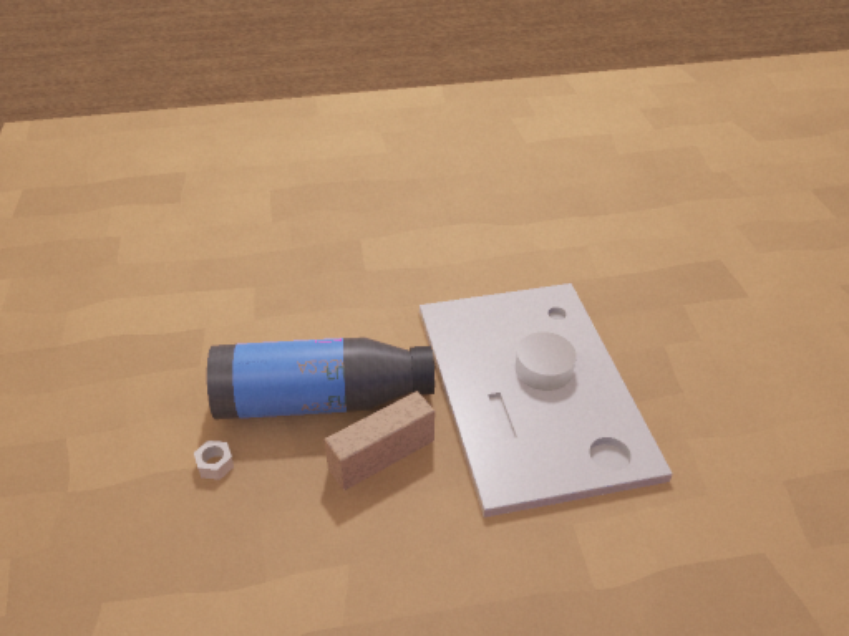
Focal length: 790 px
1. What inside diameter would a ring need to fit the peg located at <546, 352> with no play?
Around 3.7 centimetres.
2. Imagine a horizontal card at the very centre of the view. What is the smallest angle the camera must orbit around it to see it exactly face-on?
Around 46°.
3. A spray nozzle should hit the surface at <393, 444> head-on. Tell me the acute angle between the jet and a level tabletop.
Around 0°.
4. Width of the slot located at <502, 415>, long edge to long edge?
Around 0.8 centimetres.
